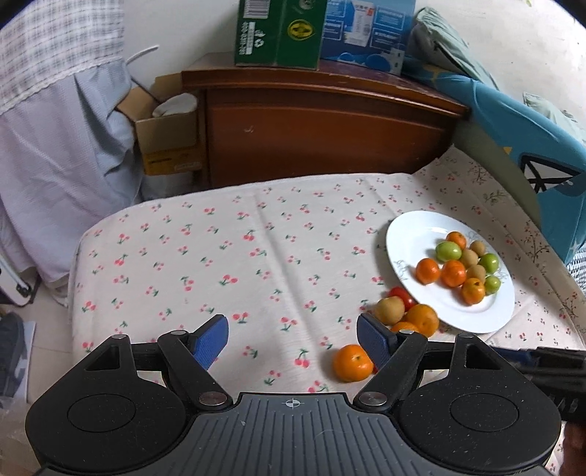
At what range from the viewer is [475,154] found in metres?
0.395

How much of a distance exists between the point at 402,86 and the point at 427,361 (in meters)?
0.424

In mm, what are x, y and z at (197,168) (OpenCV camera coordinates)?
(-203, -178, 536)

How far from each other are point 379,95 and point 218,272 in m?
0.338

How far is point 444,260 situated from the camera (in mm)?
311

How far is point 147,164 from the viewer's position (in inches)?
19.57

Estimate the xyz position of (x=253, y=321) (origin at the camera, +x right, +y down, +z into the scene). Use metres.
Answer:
(-0.036, 0.062, 0.240)

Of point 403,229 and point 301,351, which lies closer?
point 301,351

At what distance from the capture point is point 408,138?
16.93 inches

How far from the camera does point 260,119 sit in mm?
365

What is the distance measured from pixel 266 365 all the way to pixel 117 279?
0.178 meters

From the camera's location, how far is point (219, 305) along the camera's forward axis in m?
0.246

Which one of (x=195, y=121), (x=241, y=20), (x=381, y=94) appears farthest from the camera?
(x=195, y=121)

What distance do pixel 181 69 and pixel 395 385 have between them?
824 millimetres

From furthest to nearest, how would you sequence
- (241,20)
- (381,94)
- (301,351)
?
(381,94), (241,20), (301,351)

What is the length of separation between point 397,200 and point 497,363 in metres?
0.380

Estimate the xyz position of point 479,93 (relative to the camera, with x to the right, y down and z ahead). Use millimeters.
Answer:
(341, -293, 350)

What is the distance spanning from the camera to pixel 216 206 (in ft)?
1.114

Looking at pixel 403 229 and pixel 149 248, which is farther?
pixel 403 229

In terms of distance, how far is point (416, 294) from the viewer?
264 mm

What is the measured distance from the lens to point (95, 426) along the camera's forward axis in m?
0.040

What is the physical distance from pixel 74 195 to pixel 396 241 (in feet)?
1.827

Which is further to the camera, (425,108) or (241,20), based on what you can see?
(425,108)
